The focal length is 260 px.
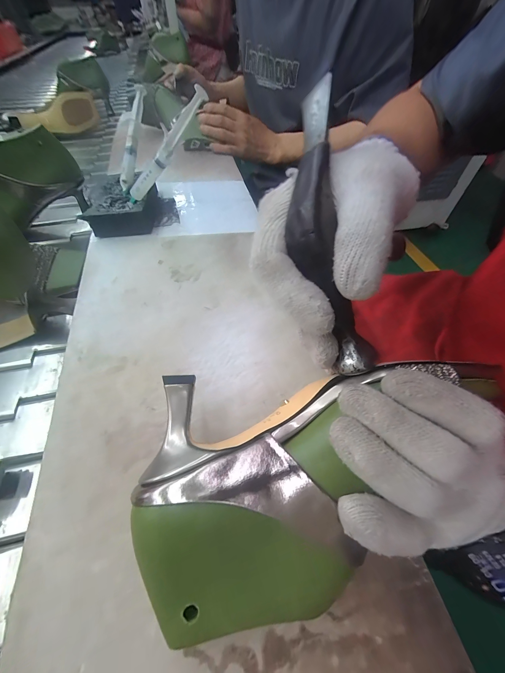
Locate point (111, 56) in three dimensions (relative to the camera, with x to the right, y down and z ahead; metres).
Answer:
(-1.010, -2.006, 1.843)

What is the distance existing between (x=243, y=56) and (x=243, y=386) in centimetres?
86.8

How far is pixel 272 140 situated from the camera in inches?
22.74

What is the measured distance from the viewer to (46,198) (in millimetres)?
432

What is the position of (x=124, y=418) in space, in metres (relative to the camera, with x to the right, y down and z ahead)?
(-0.106, 0.068, 0.214)

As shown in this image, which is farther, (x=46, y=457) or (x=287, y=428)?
(x=46, y=457)

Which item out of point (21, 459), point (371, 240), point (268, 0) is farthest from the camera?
point (268, 0)

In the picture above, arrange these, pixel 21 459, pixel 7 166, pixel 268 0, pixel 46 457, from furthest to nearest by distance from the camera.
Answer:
pixel 268 0 > pixel 7 166 > pixel 21 459 > pixel 46 457

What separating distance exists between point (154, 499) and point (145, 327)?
178mm

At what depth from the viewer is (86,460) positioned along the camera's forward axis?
196 millimetres

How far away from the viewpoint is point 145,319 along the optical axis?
0.279 metres

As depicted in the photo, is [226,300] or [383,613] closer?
[383,613]

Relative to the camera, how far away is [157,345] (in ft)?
0.847

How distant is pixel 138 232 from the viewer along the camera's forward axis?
1.198 feet

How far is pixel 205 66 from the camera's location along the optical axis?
169.4cm

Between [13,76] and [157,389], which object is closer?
[157,389]

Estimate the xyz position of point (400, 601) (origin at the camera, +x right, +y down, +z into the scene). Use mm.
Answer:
(87, 156, 151)

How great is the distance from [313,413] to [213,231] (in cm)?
30.8

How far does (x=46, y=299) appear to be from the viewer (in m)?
0.316

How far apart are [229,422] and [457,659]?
181 millimetres

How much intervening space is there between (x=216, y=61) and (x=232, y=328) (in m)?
2.347

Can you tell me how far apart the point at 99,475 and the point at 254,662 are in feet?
0.476

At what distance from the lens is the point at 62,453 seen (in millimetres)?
197
